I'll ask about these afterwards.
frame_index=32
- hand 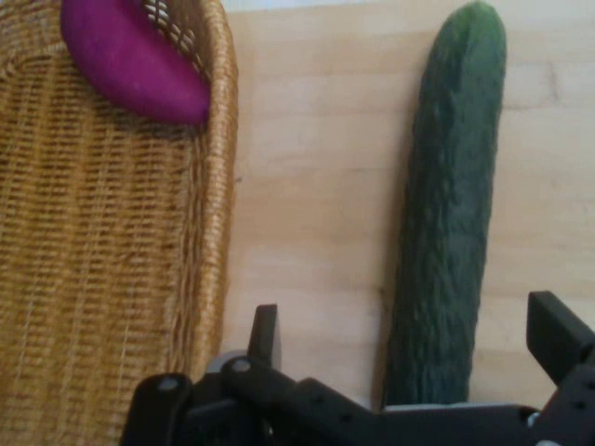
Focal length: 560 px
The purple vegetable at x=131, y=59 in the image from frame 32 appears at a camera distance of 291 mm.
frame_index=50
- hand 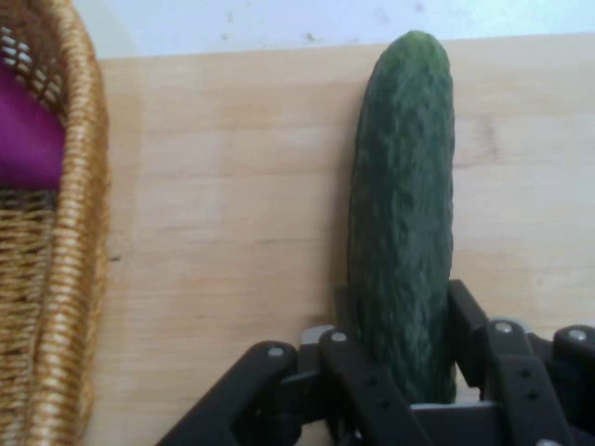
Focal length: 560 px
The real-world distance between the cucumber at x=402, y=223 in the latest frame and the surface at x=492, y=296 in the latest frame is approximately 72 mm.
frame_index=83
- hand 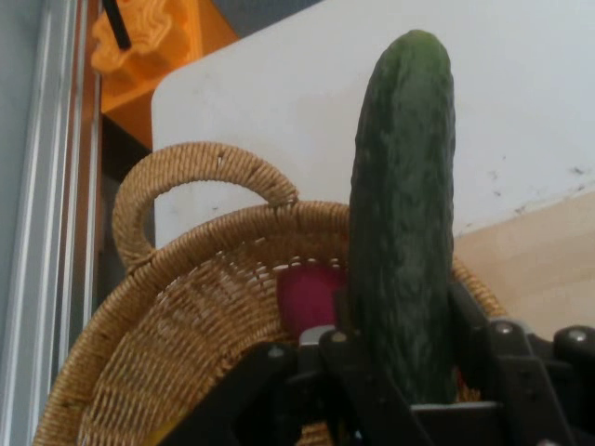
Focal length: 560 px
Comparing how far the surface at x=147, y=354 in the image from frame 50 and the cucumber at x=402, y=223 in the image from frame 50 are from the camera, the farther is the surface at x=147, y=354 in the image from frame 50.
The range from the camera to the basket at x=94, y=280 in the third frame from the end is 298 mm.
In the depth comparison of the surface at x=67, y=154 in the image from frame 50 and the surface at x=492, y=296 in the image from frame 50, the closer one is the surface at x=67, y=154 in the image from frame 50.
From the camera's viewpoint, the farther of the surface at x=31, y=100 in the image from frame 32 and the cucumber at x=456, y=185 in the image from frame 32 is the surface at x=31, y=100 in the image from frame 32.
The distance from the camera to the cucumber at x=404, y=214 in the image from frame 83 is 157 mm.
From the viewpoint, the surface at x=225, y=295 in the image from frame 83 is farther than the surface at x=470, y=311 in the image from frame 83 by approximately 190 mm.
